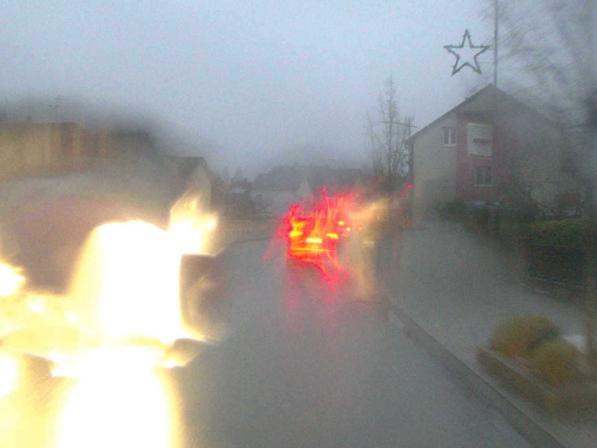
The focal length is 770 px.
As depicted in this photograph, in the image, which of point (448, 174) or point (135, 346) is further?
point (448, 174)

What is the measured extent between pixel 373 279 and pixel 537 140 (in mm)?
12781

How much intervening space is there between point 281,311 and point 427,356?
4.01 metres

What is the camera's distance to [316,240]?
983 inches

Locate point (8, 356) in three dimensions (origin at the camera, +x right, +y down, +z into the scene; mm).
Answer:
(-3091, 1345, 8180)

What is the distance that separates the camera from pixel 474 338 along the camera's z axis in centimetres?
996

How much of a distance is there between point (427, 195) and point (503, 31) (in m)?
47.5

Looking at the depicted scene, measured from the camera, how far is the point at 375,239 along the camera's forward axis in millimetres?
34674

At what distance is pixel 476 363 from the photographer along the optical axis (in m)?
8.35

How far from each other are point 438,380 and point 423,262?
17603 mm

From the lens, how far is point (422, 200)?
180 ft

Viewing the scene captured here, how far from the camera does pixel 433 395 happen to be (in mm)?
6904

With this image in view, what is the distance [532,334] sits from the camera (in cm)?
816

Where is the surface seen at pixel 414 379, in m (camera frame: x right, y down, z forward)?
(1.14, 1.44, 7.54)

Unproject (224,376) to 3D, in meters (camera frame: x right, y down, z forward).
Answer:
(-0.72, 1.40, 7.41)

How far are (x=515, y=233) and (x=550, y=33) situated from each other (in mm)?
14815

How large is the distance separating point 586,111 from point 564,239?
10.1m

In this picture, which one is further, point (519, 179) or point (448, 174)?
point (448, 174)

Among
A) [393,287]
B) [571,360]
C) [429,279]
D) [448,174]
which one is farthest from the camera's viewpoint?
[448,174]

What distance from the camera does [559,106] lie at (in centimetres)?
721

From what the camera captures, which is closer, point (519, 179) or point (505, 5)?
point (505, 5)

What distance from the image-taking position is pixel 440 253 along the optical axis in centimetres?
3341

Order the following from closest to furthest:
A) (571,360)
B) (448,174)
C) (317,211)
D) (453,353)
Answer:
1. (571,360)
2. (453,353)
3. (317,211)
4. (448,174)
